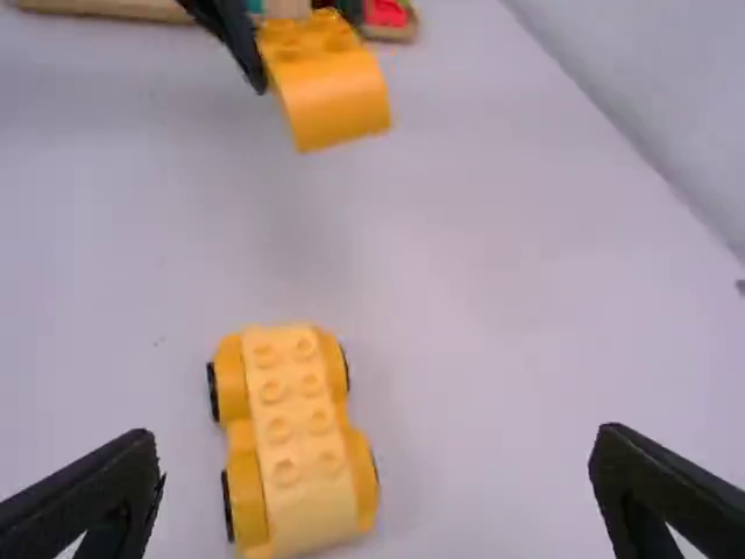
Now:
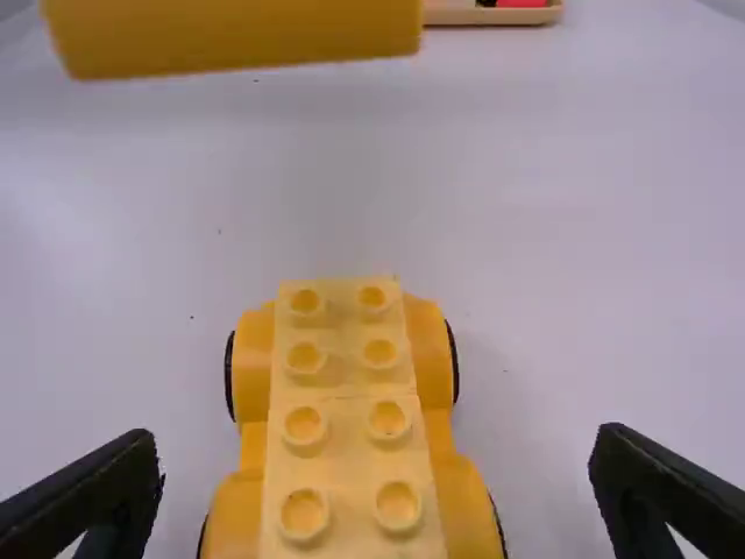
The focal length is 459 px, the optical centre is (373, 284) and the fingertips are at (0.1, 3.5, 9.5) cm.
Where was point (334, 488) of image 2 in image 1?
[298, 458]
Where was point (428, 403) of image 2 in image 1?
[334, 400]
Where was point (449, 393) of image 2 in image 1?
[344, 389]
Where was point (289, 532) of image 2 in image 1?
[280, 481]
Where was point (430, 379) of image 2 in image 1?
[335, 388]
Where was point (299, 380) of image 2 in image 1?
[270, 403]
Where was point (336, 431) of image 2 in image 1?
[294, 430]
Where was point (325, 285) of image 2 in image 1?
[274, 339]
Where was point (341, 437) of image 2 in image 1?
[297, 433]
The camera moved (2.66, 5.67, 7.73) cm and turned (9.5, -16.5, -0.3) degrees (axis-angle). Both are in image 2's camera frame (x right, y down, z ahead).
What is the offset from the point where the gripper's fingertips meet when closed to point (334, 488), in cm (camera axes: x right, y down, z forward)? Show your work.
Same point in image 1: (298, 458)
Lens distortion: small
With the camera's turn undone = (298, 458) rotated by (-9.5, 16.5, 0.3) degrees = (430, 551)
Disparity in x = 430 − 334 = 96 px
Pixels from centre = 430 − 373 = 57 px
Depth = (focal length × move right − pixels from centre × move ahead) / disparity = (459 × 2.66 − 57 × 7.73) / 96 = (1220.94 − 440.61) / 96 = 780.33 / 96 = 8.1 cm
Right of the camera = (x − centre x) × depth / focal length = (334 − 373) × 8.1 / 459 = -0.7 cm
Down from the camera = (y − centre y) × depth / focal length = (488 − 284) × 8.1 / 459 = 3.6 cm
Offset = (right, down, depth) − fingertips = (-0.7, 3.6, 8.1) − (0.1, 3.5, 9.5) = (-0.8, 0.1, -1.4) cm
Would the fingertips close on that exact spot? yes
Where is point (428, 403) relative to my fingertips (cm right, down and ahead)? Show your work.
Same point in image 1: (334, 400)
Lens distortion: small
With the camera's turn undone = (334, 400) rotated by (-9.5, 16.5, 0.3) degrees = (469, 489)
Disparity in y = 489 − 403 = 86 px
Pixels from centre = 489 − 284 = 205 px
Depth = (focal length × move down − pixels from centre × move ahead) / disparity = (459 × 5.67 − 205 × 7.73) / 86 = (2602.53 − 1584.65) / 86 = 1017.88 / 86 = 11.8 cm
Right of the camera = (x − centre x) × depth / focal length = (428 − 373) × 11.8 / 459 = 1.4 cm
Down from the camera = (y − centre y) × depth / focal length = (403 − 284) × 11.8 / 459 = 3.1 cm
Offset = (right, down, depth) − fingertips = (1.4, 3.1, 11.8) − (0.1, 3.5, 9.5) = (1.3, -0.4, 2.3) cm
Would the fingertips close on that exact spot? no
